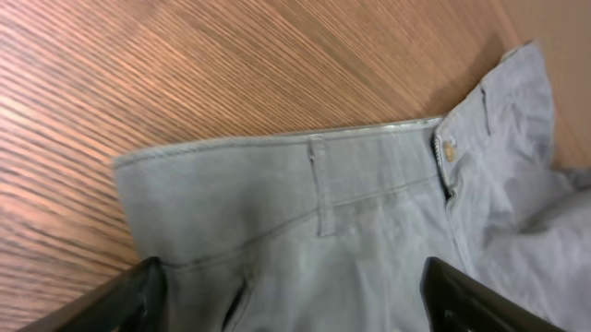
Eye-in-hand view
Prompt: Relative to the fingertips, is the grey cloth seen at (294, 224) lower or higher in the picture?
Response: Higher.

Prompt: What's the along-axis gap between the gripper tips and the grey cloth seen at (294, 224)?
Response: Roughly 0.042 metres.

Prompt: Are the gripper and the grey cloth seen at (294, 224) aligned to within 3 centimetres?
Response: Yes.

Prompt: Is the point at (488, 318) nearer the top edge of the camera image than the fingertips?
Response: No.

